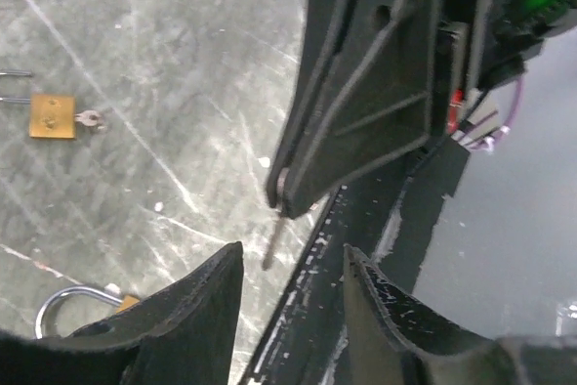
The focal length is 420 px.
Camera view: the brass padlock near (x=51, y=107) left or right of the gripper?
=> left
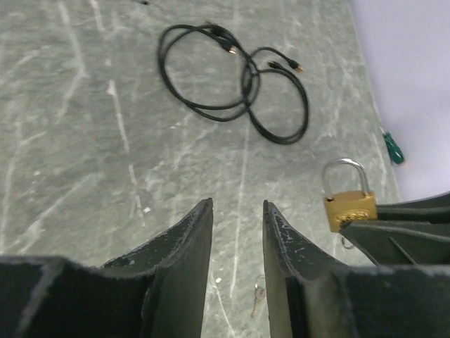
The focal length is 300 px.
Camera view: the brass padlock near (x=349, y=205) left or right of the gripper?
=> right
